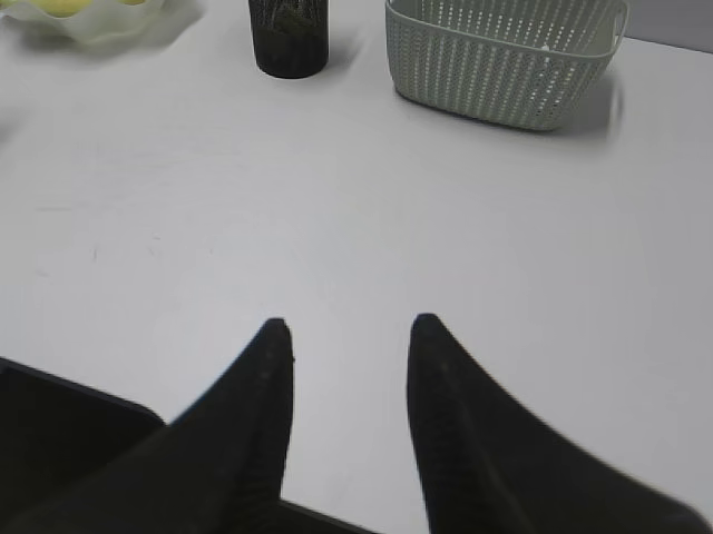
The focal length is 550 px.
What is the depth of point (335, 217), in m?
0.43
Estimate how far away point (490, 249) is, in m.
0.42
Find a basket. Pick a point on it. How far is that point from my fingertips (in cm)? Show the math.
Where the fingertips would meet: at (353, 361), depth ≈ 12.1 cm
Basket: at (507, 56), depth ≈ 44.6 cm
Ahead = object depth − fingertip depth = 44.6 − 12.1 = 32.5 cm
Right of the fingertips ≈ 12.1 cm
Down from the fingertips ≈ -18.0 cm
Distance = √(ahead² + right² + down²) = √(32.5² + 12.1² + (-18.0)²) = 39.1 cm
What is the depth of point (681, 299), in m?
0.39
